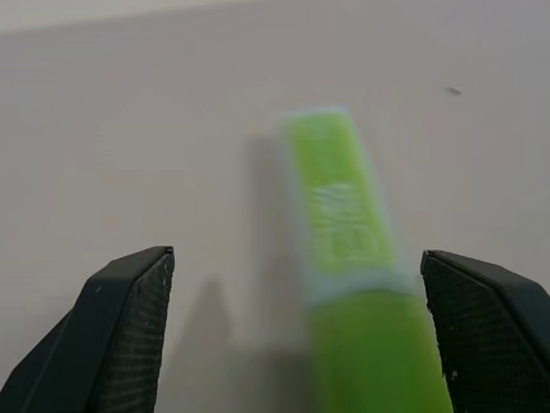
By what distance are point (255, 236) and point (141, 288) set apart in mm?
71

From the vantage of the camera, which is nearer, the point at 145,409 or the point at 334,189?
the point at 145,409

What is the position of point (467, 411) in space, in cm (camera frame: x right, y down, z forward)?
(3.1, 3.4, 8.2)

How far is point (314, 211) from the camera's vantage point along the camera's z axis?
0.13 m

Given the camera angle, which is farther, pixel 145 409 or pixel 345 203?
pixel 345 203

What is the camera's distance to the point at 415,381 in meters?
0.09

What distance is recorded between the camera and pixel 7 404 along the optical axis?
0.06 metres

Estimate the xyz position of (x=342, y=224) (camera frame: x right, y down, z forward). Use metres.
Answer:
(0.017, 0.005, 0.127)

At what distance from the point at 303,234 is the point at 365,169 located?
0.03 m

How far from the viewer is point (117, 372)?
0.216 ft

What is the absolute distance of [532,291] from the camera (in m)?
0.07

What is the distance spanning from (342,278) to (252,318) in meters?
0.03

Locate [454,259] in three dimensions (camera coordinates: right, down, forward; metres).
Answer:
(0.033, 0.010, 0.093)

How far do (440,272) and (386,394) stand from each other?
2.5cm

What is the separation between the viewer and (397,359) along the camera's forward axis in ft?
0.32

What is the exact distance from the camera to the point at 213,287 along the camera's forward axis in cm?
13.7

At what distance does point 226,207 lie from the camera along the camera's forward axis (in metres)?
0.15

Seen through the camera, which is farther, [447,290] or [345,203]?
[345,203]

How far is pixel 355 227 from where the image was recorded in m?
0.13

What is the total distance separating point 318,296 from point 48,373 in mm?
65
